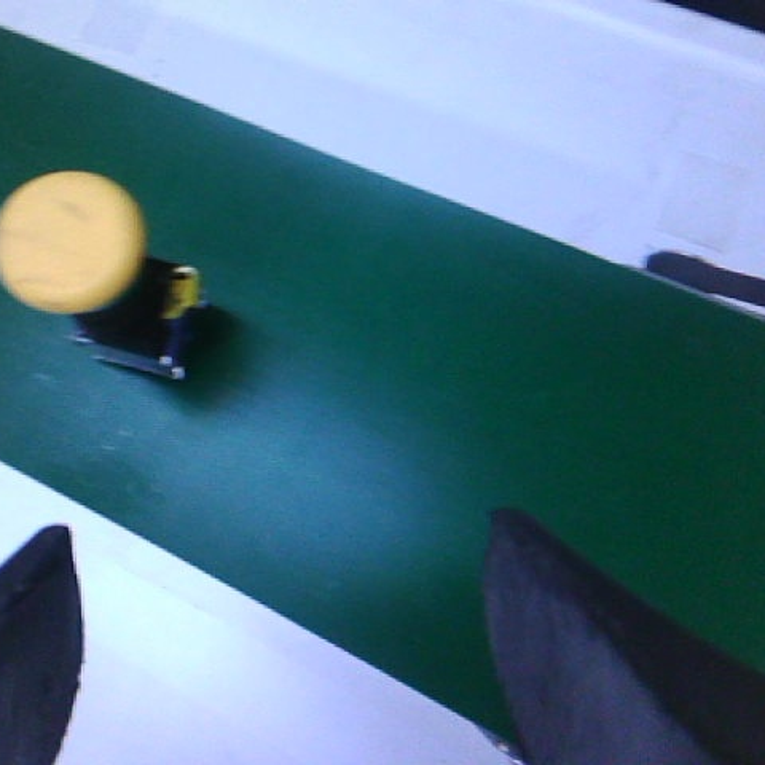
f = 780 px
How far forward along the approach axis does the yellow button sit relative to the gripper's fingertips? Report lengths in mm. Approximately 90 mm.
sideways + vertical offset from gripper axis to the yellow button
Report lengths in mm. 53 mm left / 35 mm up.
